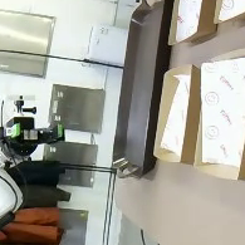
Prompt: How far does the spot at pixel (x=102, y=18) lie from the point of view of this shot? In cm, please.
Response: ~423.6 cm.

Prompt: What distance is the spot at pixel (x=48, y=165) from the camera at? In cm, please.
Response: ~404.7 cm.

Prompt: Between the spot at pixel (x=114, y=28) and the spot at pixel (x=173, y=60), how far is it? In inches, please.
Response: ~138.8 in.

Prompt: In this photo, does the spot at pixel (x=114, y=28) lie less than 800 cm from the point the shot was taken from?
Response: Yes.

